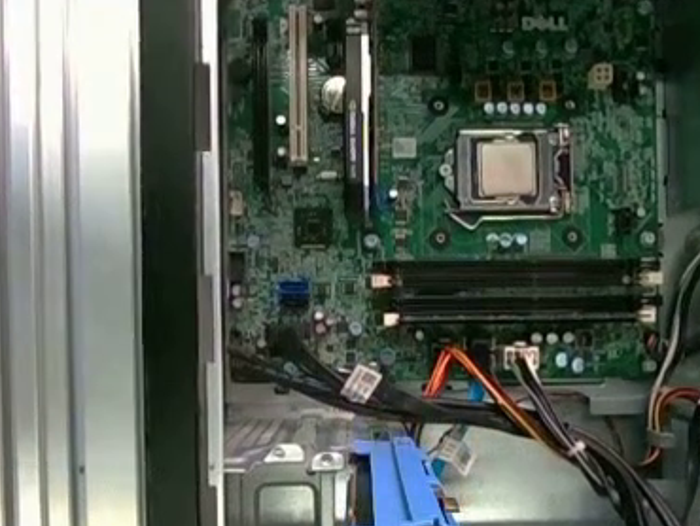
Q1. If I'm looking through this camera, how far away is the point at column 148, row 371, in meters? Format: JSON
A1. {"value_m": 0.262}

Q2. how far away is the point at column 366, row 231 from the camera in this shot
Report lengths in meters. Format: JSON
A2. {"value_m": 0.424}

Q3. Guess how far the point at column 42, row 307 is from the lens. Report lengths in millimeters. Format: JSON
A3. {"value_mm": 439}

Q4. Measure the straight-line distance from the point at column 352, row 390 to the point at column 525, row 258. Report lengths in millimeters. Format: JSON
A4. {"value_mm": 137}

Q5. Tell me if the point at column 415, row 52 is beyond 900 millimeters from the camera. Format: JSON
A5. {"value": false}

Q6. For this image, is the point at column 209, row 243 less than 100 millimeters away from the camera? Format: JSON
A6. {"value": false}

